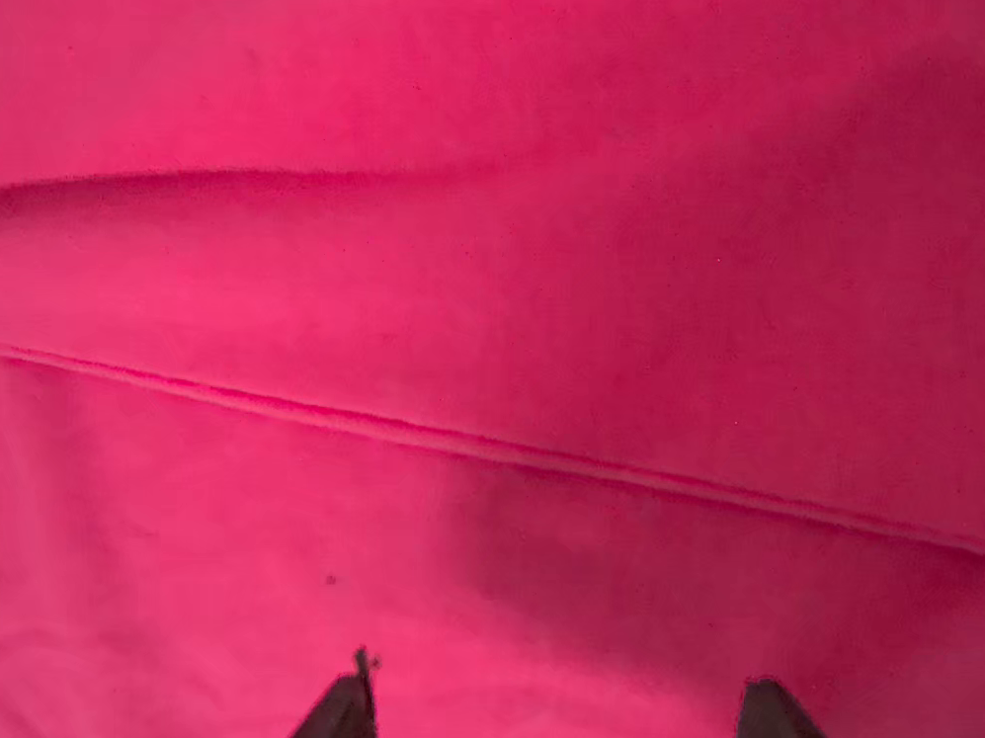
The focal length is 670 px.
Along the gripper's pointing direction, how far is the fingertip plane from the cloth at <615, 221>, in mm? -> The approach-axis offset between the TCP and the cloth at <615, 221> is 36 mm.
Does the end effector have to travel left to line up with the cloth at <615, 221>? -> Nope.
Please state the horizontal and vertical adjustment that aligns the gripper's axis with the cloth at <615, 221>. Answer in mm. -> The in-plane displacement from the gripper axis to the cloth at <615, 221> amounts to 12 mm to the right and 55 mm up.
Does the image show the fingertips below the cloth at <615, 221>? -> Yep.
